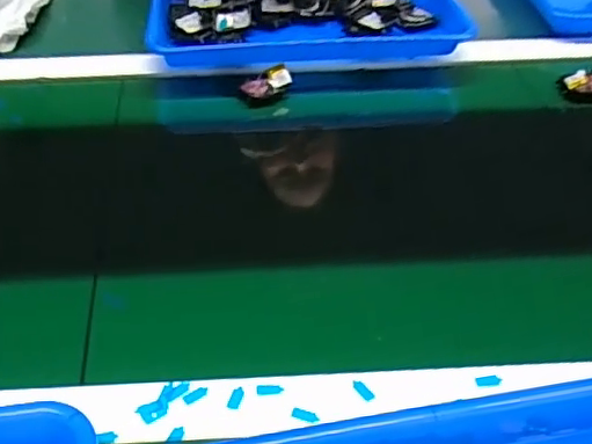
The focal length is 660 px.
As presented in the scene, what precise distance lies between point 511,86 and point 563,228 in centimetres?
92.5

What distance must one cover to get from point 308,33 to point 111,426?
1.588ft

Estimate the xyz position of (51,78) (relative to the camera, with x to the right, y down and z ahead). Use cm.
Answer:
(-24.9, -14.5, 67.1)

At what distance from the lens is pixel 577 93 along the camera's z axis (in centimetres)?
67.4

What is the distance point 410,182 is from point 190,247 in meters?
0.56

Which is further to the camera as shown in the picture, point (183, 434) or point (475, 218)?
point (475, 218)

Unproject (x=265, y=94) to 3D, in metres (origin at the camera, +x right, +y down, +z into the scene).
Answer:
(-0.031, -0.121, 0.649)

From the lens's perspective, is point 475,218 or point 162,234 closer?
point 162,234

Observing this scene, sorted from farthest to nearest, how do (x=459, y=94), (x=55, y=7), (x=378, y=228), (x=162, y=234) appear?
(x=378, y=228)
(x=162, y=234)
(x=55, y=7)
(x=459, y=94)

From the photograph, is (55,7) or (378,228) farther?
(378,228)

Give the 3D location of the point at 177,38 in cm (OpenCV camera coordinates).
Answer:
(-12.3, -18.5, 68.9)

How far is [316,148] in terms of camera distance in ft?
3.87

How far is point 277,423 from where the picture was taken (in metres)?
0.38

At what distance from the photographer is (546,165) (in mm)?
1529

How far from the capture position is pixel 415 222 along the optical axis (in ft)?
5.31

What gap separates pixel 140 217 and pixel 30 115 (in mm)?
709

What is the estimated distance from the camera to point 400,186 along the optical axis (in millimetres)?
1614

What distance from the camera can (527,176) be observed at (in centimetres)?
154.6

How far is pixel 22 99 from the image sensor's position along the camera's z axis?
0.66 metres

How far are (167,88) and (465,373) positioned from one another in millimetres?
447

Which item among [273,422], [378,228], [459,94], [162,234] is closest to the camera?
[273,422]

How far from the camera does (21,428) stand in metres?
0.34

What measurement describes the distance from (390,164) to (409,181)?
0.197 ft
